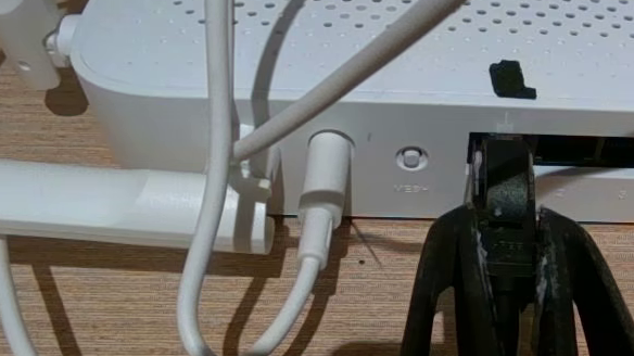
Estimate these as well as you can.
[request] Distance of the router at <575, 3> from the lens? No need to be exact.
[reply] It's roughly 17 centimetres from the lens.
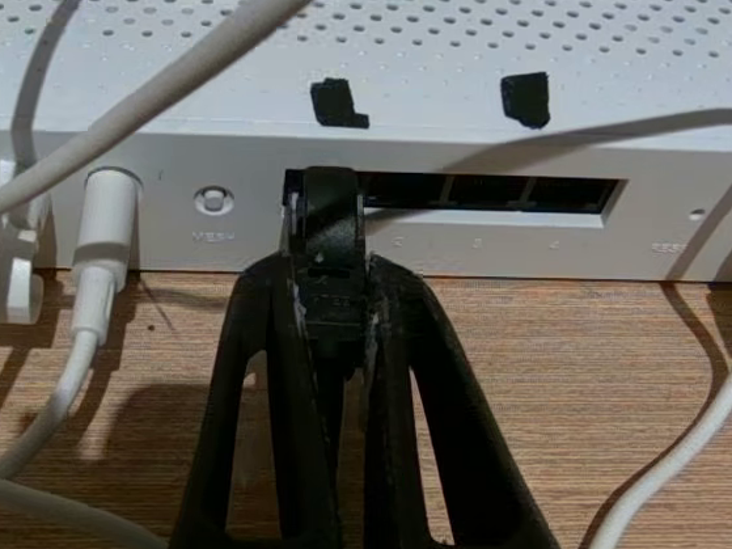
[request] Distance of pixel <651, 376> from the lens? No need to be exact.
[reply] It's roughly 17 centimetres from the lens.
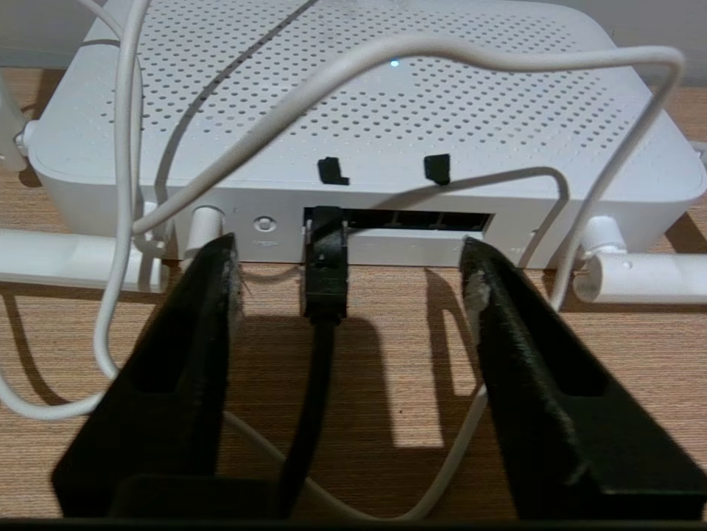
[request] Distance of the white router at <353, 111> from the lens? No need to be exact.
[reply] It's roughly 17 centimetres from the lens.
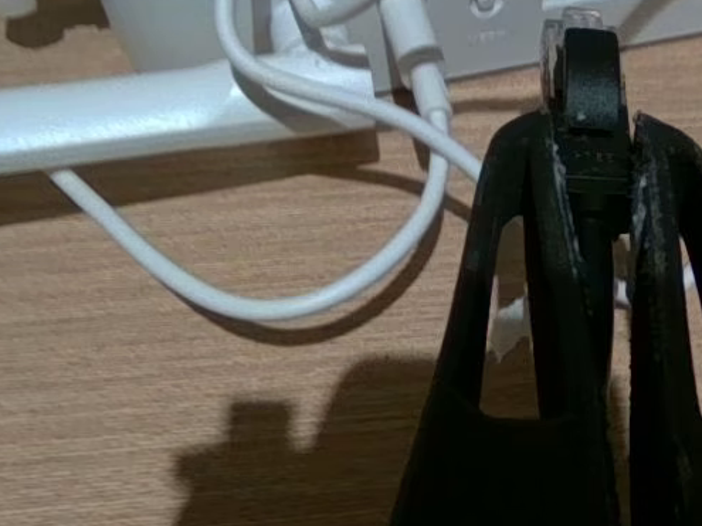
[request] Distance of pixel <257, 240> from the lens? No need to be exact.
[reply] It's roughly 18 centimetres from the lens.
